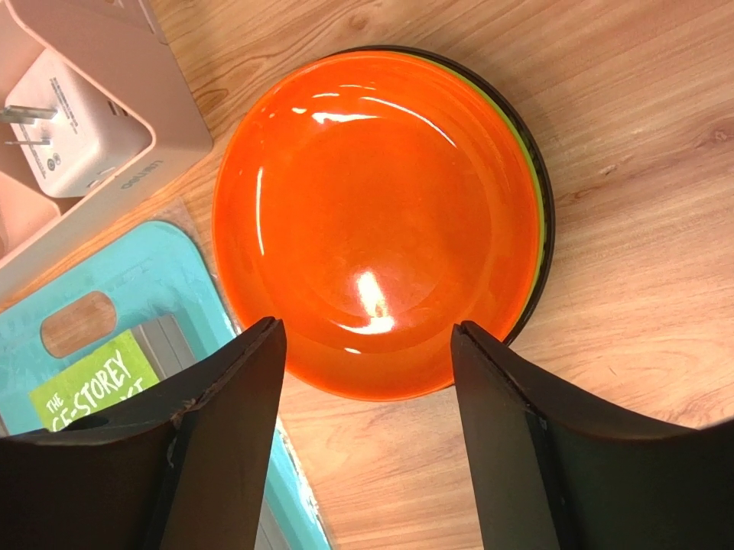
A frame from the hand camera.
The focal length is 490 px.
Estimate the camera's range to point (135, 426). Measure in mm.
about 71 millimetres

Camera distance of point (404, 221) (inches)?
about 8.9 inches

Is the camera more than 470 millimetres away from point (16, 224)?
no

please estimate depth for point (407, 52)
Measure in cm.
about 20.9 centimetres

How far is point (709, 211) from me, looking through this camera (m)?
about 0.189 metres

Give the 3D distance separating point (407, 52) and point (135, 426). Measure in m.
about 0.188 metres

